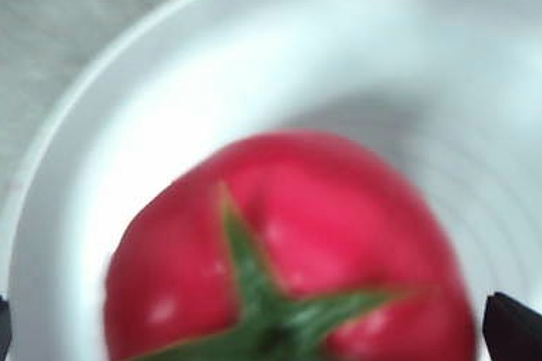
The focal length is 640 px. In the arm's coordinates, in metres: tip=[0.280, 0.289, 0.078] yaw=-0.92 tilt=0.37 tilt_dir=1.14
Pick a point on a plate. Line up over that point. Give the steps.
Plate: at (207, 64)
Where the gripper would land: (251, 315)
Gap right in the picture: about -0.019 m
Gap up in the picture: about 0.052 m
Picture right, in the arm's axes = (cos(yaw), sin(yaw)) = (cos(-0.92), sin(-0.92)) = (0.606, -0.796)
Picture up, in the arm's axes = (-sin(yaw), cos(yaw)) = (0.796, 0.606)
Move = gap right * picture right + gap up * picture up = -0.019 * (0.606, -0.796) + 0.052 * (0.796, 0.606) = (0.030, 0.047) m
Goal = tip + move = (0.280, 0.289) + (0.030, 0.047) = (0.310, 0.336) m
Length of the move = sqrt(0.030^2 + 0.047^2) = 0.056 m
Lined up already (within 0.02 m)? 0.056 >= 0.02, so no
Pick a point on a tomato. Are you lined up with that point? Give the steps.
Tomato: at (291, 321)
Where the gripper would land: (251, 315)
Gap right in the picture: about 0.010 m
Gap up in the picture: about 0.006 m
Picture right, in the arm's axes = (cos(yaw), sin(yaw)) = (cos(-0.92), sin(-0.92)) = (0.606, -0.796)
Picture up, in the arm's axes = (-sin(yaw), cos(yaw)) = (0.796, 0.606)
Move = gap right * picture right + gap up * picture up = 0.010 * (0.606, -0.796) + 0.006 * (0.796, 0.606) = (0.011, -0.004) m
Goal = tip + move = (0.280, 0.289) + (0.011, -0.004) = (0.291, 0.285) m
Length of the move = sqrt(0.011^2 + (-0.004)^2) = 0.012 m
Lined up (within 0.02 m)? 0.012 < 0.02, so yes
